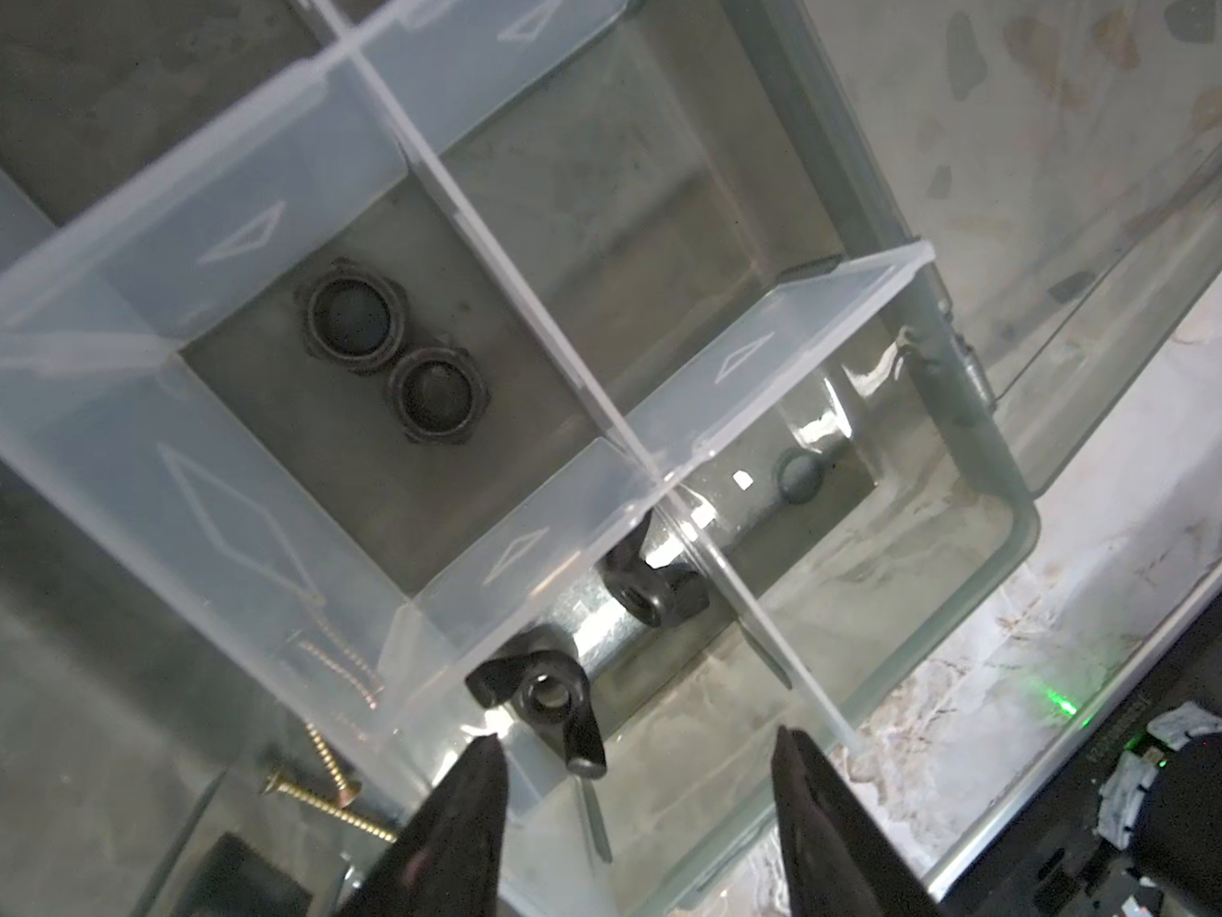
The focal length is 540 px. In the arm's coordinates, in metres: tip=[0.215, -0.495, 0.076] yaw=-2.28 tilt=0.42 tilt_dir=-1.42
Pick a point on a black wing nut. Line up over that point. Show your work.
Black wing nut: pixel (547, 692)
Going straight down, the gripper lands at: (575, 620)
Error right in the image ≈ -0.009 m
Error up in the image ≈ -0.014 m
Image right, in the arm's axes = (cos(yaw), sin(yaw)) = (cos(-2.28), sin(-2.28)) = (-0.651, -0.759)
Image up, in the arm's axes = (-sin(yaw), cos(yaw)) = (0.759, -0.651)
Move = error right × image right + error up × image up = -0.009 × (-0.651, -0.759) + (-0.014) × (0.759, -0.651) = (-0.005, 0.016) m
New position = tip + move = (0.215, -0.495) + (-0.005, 0.016) = (0.210, -0.479) m
Distance to move = √((-0.005)² + 0.016²) = 0.017 m
Lined up before the move (within 0.02 m)? 0.017 < 0.02, so yes
